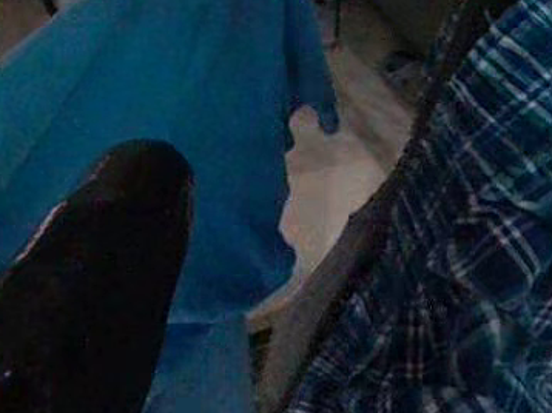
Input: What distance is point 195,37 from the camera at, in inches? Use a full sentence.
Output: From the viewpoint of this photo, point 195,37 is 11.5 inches away.
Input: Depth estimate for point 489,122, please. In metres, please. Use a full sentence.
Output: Measured from the camera, point 489,122 is 0.163 metres away.
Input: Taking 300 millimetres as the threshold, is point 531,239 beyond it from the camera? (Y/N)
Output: N
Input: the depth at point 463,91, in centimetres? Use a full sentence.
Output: Along the camera's viewing axis, point 463,91 is 16.8 centimetres out.
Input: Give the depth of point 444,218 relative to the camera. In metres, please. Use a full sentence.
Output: The distance from the camera to point 444,218 is 0.173 metres.
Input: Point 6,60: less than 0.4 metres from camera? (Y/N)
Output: Y
